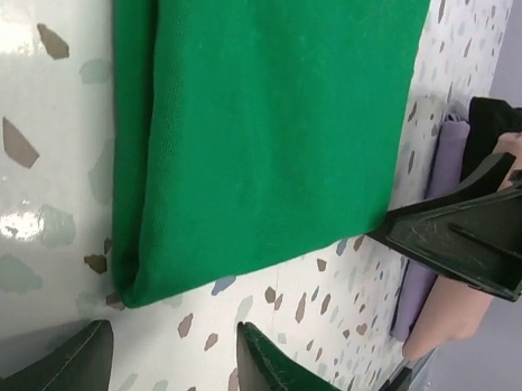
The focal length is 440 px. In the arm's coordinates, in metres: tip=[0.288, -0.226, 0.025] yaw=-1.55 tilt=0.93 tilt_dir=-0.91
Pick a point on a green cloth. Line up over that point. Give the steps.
Green cloth: pixel (260, 94)
Where the gripper would land: (133, 311)
Offset right in the image ~ 0.050 m
Offset up in the image ~ 0.076 m
Image right, in the arm's axes = (cos(yaw), sin(yaw)) = (cos(-1.55), sin(-1.55)) = (0.021, -1.000)
Image up, in the arm's axes = (-sin(yaw), cos(yaw)) = (1.000, 0.021)
Move = offset right * image right + offset up * image up = 0.050 * (0.021, -1.000) + 0.076 * (1.000, 0.021) = (0.077, -0.048) m
New position = tip + move = (0.288, -0.226) + (0.077, -0.048) = (0.365, -0.274) m
Distance to move = sqrt(0.077**2 + (-0.048)**2) = 0.091 m
Lined up before the move (within 0.02 m)? 0.091 >= 0.02, so no
